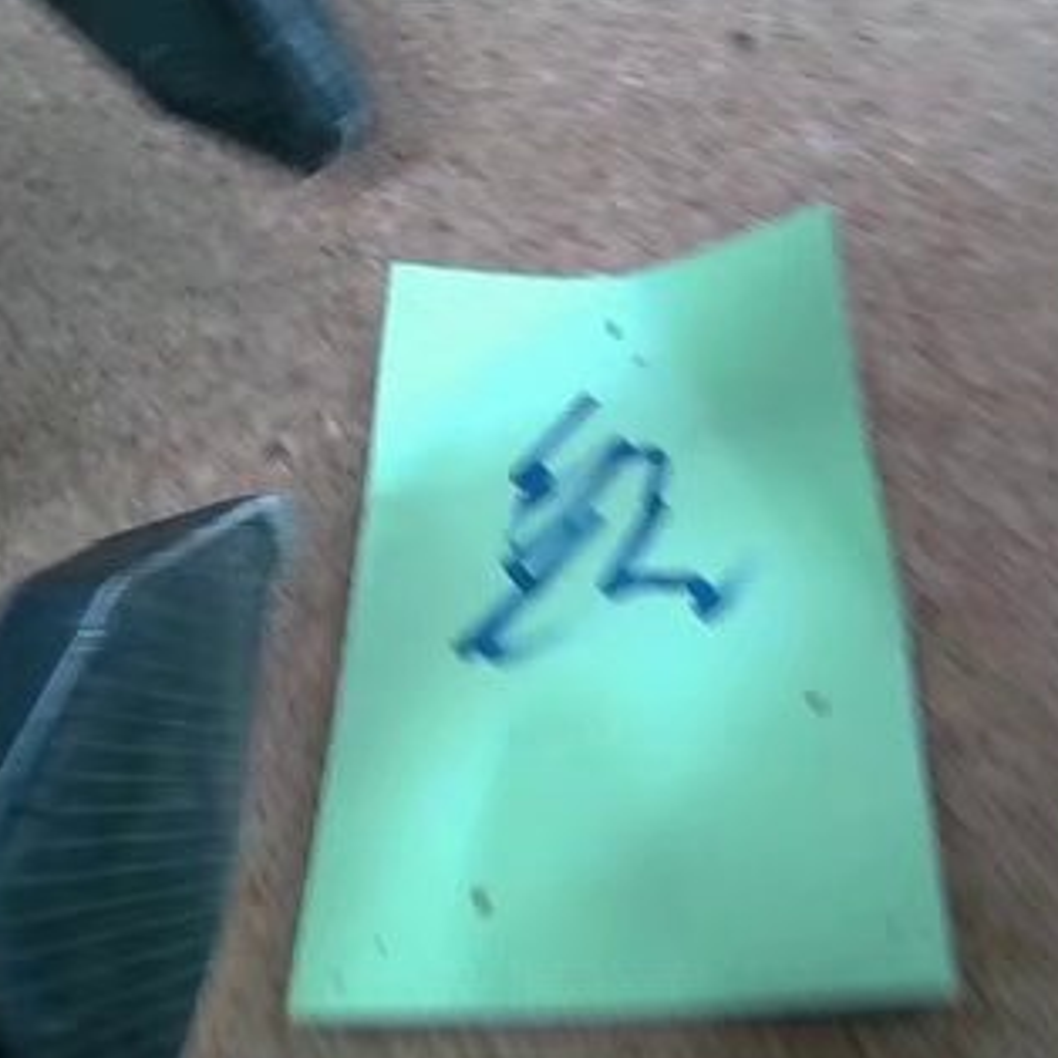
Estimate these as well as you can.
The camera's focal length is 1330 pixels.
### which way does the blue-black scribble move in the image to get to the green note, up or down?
Down

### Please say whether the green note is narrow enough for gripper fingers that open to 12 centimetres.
Yep

